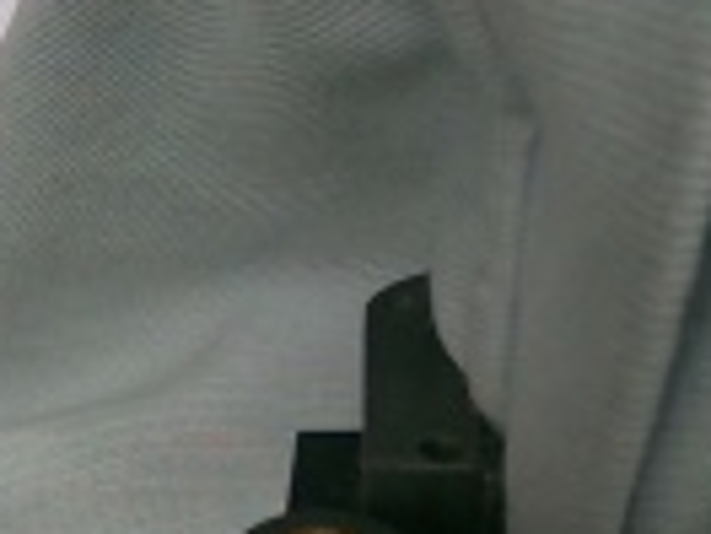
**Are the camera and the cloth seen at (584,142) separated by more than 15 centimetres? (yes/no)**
No

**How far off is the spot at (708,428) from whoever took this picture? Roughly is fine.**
7 centimetres

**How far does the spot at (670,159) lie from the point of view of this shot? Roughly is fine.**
7 centimetres

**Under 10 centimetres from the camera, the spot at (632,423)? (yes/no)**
Yes

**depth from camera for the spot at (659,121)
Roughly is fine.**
7 centimetres

